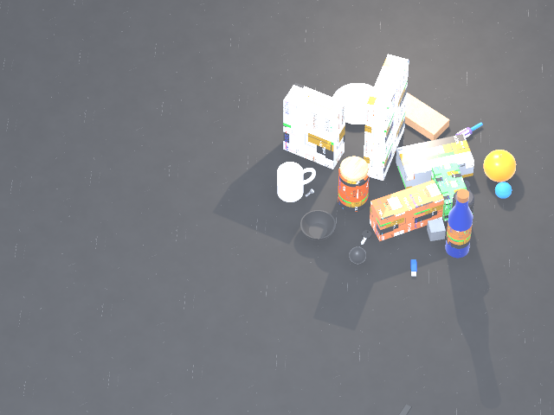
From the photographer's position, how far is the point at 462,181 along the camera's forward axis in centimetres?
547.8

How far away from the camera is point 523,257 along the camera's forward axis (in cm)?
543.2

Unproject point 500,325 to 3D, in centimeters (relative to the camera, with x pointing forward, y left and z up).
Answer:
(531.5, -54.7, -28.9)

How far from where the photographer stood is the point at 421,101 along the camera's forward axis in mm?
5686

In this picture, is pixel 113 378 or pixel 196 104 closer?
pixel 113 378

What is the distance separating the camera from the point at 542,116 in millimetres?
5693

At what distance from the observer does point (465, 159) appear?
217.80 inches

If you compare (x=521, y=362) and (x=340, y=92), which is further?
(x=340, y=92)

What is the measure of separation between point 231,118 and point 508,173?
74.3 centimetres

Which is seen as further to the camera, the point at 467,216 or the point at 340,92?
the point at 340,92

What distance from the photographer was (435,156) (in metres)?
5.54

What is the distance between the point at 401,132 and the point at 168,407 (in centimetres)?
99.4

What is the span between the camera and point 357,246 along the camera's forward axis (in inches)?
213.05

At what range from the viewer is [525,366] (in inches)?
206.56

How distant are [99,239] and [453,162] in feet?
3.01

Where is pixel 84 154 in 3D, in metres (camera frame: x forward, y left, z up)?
(5.629, 0.499, 0.138)

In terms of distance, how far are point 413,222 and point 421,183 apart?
0.328ft
